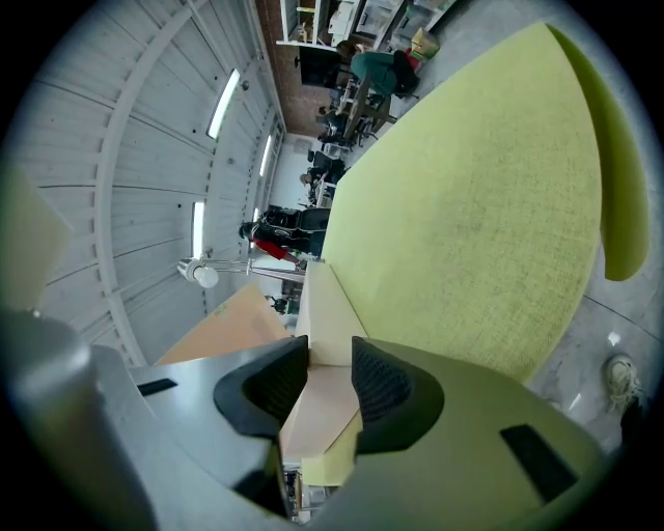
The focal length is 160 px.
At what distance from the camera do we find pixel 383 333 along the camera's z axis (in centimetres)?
12.1

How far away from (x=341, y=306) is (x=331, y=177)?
3.380 m

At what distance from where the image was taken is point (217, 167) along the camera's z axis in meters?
2.402

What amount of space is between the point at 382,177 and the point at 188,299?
11.697ft

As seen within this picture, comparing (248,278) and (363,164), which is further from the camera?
(248,278)

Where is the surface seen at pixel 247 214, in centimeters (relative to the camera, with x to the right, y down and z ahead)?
(-266.5, -152.6, 450.0)

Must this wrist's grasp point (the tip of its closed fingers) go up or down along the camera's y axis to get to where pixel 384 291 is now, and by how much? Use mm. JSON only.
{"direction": "up", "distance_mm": 27}

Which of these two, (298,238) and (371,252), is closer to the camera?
(371,252)

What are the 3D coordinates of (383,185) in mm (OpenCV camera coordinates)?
(61, -92, 170)

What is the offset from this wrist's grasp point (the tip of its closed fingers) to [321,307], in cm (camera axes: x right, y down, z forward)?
(-0.5, -0.1, 7.0)

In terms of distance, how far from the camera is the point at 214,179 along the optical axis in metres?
2.447

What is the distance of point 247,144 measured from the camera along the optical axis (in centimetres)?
321.0

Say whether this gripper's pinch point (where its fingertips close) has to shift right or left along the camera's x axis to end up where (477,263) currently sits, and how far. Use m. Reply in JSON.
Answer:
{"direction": "right", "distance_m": 0.077}

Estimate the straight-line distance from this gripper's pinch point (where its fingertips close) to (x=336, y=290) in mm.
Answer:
132

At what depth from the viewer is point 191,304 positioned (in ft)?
7.894

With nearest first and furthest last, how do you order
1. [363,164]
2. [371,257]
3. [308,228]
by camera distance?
[371,257], [363,164], [308,228]

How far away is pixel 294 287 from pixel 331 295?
170.59 inches

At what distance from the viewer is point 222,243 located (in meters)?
3.407

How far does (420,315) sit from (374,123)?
7.597 feet

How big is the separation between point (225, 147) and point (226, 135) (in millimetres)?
258

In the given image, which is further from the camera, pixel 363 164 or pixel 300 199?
pixel 300 199

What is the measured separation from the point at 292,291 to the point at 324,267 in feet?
13.927

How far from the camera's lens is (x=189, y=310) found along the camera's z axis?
92.25 inches

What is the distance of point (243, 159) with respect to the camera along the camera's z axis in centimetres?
328.2

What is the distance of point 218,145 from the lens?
7.122 feet

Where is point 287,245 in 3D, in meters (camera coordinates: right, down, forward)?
(-0.458, -0.179, 1.596)

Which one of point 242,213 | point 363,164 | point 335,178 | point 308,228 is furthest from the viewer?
point 242,213
